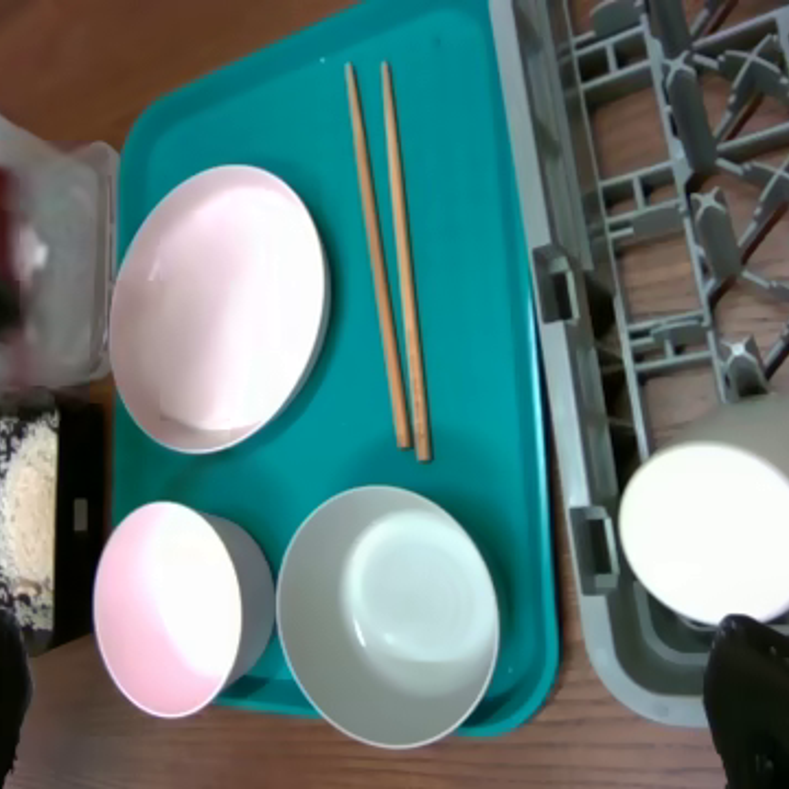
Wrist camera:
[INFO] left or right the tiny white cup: Right
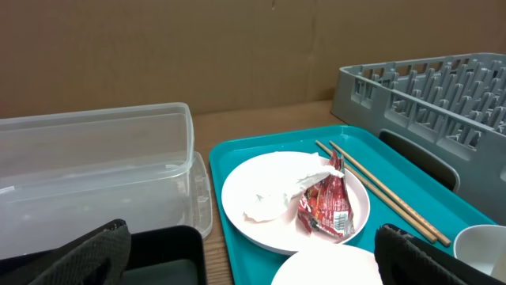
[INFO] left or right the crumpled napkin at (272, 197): Right
